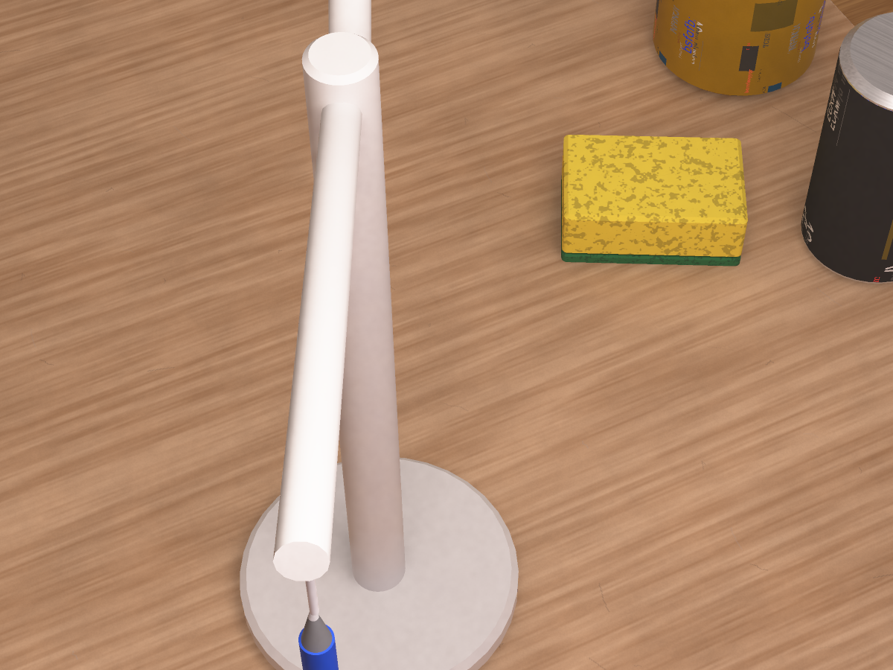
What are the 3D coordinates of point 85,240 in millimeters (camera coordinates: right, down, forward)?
(-180, -47, 877)

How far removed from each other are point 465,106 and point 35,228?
0.232 metres

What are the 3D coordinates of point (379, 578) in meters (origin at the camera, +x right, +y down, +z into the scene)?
(-0.028, 0.100, 0.727)

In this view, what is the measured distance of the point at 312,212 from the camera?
473 millimetres

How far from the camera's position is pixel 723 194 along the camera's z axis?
84.6 centimetres

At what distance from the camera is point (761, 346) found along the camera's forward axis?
0.832 meters

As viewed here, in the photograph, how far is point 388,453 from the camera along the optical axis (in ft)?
2.167

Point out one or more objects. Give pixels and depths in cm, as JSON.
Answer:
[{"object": "sponge", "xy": [653, 200], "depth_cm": 84.4}]

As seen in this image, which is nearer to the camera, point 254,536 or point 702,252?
point 254,536

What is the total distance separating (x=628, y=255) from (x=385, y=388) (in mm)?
263

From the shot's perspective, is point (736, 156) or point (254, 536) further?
point (736, 156)

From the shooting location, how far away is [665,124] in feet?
3.027

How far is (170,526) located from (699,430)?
0.242 m

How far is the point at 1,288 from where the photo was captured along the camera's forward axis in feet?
2.814

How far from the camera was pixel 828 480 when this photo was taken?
30.90 inches

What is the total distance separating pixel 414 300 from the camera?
0.851 m

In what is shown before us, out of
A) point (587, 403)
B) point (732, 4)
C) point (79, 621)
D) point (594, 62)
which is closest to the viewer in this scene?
point (79, 621)

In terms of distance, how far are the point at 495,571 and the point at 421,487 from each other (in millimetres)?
52
